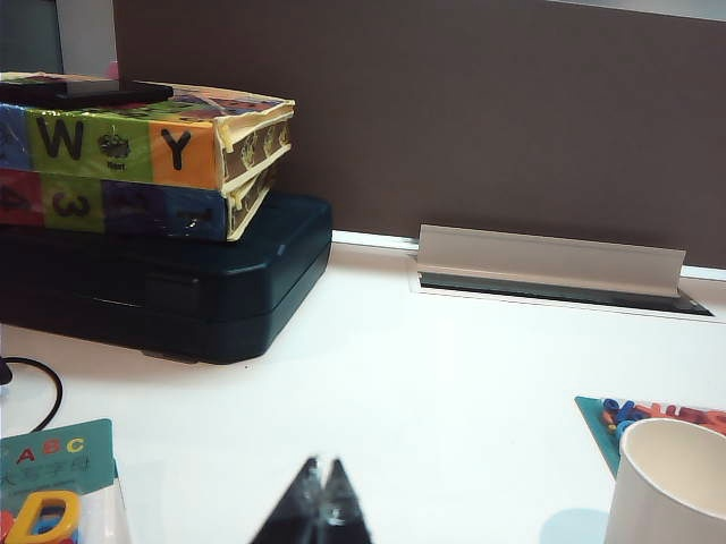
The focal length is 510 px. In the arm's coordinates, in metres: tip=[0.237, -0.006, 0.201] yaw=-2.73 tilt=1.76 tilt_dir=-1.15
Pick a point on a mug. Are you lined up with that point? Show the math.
Mug: pixel (669, 499)
Spot straight below the gripper: below the picture
Gap right in the picture ≈ 0.150 m
Gap up in the picture ≈ 0.114 m
Picture right, in the arm's axes = (cos(yaw), sin(yaw)) = (cos(-2.73), sin(-2.73)) = (-0.916, -0.400)
Picture up, in the arm's axes = (-sin(yaw), cos(yaw)) = (0.400, -0.916)
Move = gap right × picture right + gap up × picture up = 0.150 × (-0.916, -0.400) + 0.114 × (0.400, -0.916) = (-0.092, -0.164) m
New position = tip + move = (0.237, -0.006) + (-0.092, -0.164) = (0.145, -0.170) m
Distance to move = √((-0.092)² + (-0.164)²) = 0.188 m
Lined up (within 0.02 m)? 0.188 ≥ 0.02, so no
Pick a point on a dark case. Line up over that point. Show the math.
Dark case: pixel (177, 299)
Spot straight below the gripper: below the picture
Gap right in the picture ≈ -0.146 m
Gap up in the picture ≈ 0.317 m
Picture right, in the arm's axes = (cos(yaw), sin(yaw)) = (cos(-2.73), sin(-2.73)) = (-0.916, -0.400)
Picture up, in the arm's axes = (-sin(yaw), cos(yaw)) = (0.400, -0.916)
Move = gap right × picture right + gap up × picture up = -0.146 × (-0.916, -0.400) + 0.317 × (0.400, -0.916) = (0.261, -0.232) m
New position = tip + move = (0.237, -0.006) + (0.261, -0.232) = (0.498, -0.238) m
Distance to move = √(0.261² + (-0.232)²) = 0.349 m
Lined up to begin with (within 0.02 m)? 0.349 ≥ 0.02, so no
